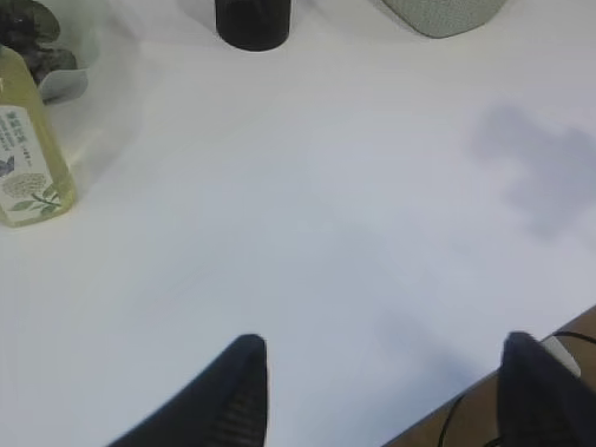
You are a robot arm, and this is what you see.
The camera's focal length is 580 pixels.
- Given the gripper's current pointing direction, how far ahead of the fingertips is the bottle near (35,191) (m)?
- About 0.315 meters, forward only.
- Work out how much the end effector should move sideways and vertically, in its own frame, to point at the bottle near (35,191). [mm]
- Shift 256 millimeters to the left and 64 millimeters down.
